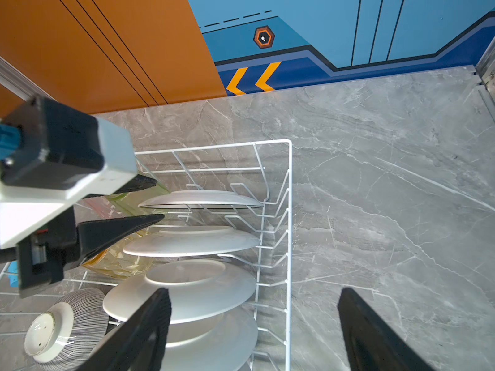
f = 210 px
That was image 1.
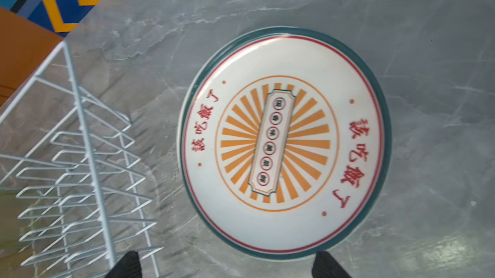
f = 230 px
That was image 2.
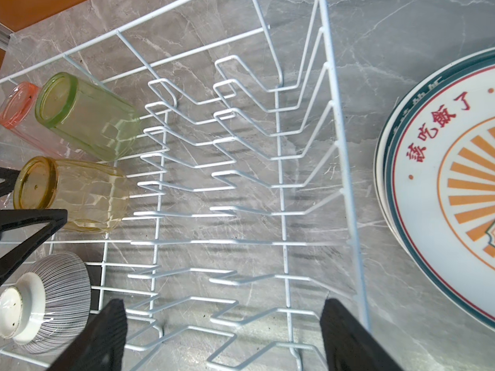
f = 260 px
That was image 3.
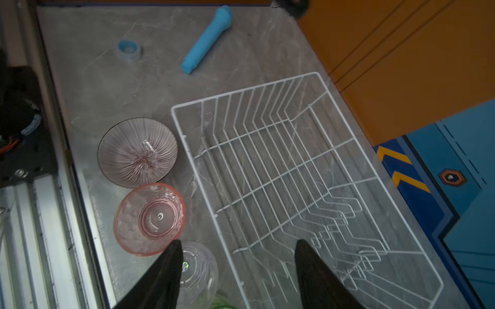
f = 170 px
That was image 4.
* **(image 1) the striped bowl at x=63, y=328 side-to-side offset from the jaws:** Left by 273 mm.
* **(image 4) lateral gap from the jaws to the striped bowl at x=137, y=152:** Left by 196 mm.
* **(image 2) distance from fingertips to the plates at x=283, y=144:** 124 mm.
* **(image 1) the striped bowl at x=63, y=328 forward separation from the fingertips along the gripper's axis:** 116 mm.
